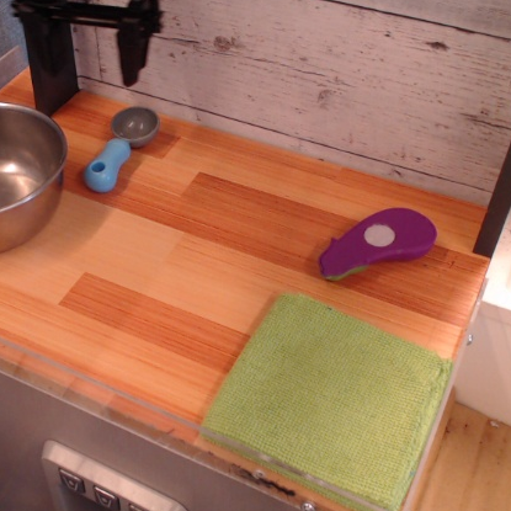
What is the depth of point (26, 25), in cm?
48.3
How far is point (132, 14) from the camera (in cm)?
46.5
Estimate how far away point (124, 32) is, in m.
0.468
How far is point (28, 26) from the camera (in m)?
0.483
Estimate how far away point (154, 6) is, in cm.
46.4
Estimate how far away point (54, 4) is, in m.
0.482
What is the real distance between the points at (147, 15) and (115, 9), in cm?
2.2
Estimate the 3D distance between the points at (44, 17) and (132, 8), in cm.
5.9
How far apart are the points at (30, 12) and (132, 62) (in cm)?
7.1
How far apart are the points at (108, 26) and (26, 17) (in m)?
0.053
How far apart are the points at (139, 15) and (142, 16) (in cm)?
0.2
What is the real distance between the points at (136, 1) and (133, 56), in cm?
3.3
